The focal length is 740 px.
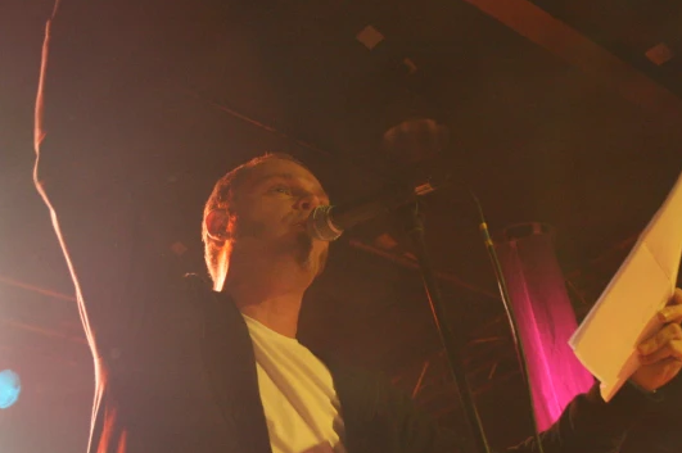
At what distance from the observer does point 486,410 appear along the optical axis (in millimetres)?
6813

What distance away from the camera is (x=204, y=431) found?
1291 mm

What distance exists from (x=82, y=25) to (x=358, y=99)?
2.93 metres

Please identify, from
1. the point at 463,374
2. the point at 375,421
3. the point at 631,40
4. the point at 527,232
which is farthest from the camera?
the point at 527,232

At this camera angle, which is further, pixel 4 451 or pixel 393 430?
pixel 4 451

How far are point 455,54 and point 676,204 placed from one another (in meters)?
2.99

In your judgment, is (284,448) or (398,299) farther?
(398,299)

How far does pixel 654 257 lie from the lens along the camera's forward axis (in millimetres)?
1283

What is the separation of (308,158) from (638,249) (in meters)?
3.45

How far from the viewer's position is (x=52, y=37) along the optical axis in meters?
1.44

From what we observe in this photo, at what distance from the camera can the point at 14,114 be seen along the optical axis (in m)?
3.84

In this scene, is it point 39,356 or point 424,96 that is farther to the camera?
point 39,356

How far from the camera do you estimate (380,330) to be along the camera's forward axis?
6.29 meters

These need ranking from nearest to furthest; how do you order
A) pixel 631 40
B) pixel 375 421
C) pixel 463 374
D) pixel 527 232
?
pixel 463 374
pixel 375 421
pixel 631 40
pixel 527 232

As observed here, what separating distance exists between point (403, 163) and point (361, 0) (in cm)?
252

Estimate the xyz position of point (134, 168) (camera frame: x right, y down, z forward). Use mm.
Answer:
(-406, -114, 1438)

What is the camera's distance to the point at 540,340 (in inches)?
169

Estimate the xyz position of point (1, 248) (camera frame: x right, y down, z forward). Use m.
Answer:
(-2.20, 0.14, 4.66)

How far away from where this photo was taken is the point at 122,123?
1.39 meters

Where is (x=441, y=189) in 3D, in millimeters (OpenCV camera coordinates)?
(186, -69, 1409)

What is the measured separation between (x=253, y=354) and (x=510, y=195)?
3.95 metres

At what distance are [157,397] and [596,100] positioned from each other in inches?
151

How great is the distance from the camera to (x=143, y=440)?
4.10 ft
